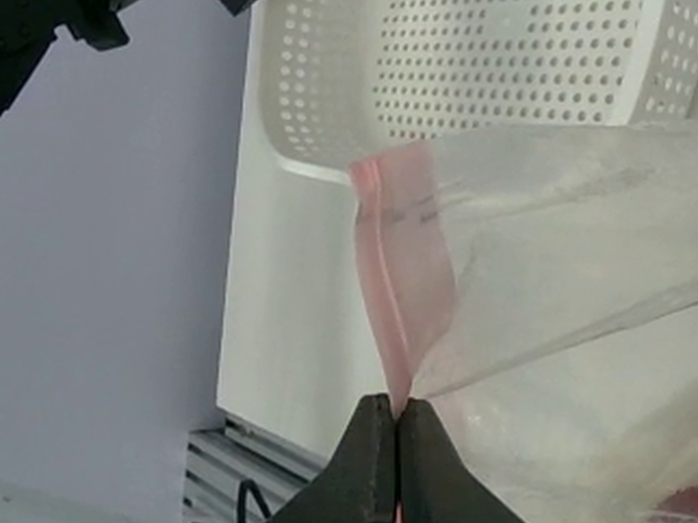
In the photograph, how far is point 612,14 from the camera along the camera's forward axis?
49.0 centimetres

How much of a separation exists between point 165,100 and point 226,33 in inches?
3.80

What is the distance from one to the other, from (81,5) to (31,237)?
0.398 meters

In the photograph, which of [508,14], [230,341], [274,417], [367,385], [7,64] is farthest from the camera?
[230,341]

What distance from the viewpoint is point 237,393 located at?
2.723 ft

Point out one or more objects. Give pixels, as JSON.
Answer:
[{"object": "zip-top bag", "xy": [660, 274]}, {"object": "pink zipper", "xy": [399, 274]}]

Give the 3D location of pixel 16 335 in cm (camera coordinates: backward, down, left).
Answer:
(-79.1, 6.8, 30.2)

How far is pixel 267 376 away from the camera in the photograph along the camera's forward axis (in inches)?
30.94

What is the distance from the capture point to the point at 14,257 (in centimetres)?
78.4

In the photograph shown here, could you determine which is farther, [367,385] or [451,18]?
[367,385]

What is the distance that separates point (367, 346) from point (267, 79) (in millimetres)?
218

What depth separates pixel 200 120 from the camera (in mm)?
874

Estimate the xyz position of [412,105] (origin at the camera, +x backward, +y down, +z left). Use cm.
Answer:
(-63.3, -11.5, -4.8)

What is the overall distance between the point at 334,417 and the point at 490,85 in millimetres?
304

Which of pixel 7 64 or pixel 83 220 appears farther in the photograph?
pixel 83 220

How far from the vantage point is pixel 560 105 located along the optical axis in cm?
51.8

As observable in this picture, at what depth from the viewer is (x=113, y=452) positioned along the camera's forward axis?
85.7 cm

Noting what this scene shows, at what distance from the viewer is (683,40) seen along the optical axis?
0.415 meters
